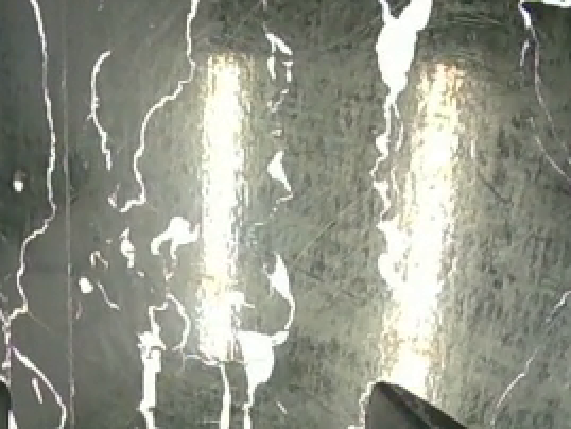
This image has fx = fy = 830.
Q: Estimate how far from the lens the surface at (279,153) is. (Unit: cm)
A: ~24.8 centimeters
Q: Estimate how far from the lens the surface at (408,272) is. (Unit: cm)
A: ~23.3 centimeters
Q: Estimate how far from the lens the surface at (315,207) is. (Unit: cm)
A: ~24.5 centimeters
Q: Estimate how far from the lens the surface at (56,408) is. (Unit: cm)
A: ~33.7 centimeters
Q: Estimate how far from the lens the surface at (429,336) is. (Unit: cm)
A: ~23.3 centimeters
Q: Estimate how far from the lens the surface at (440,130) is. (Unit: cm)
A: ~22.0 centimeters
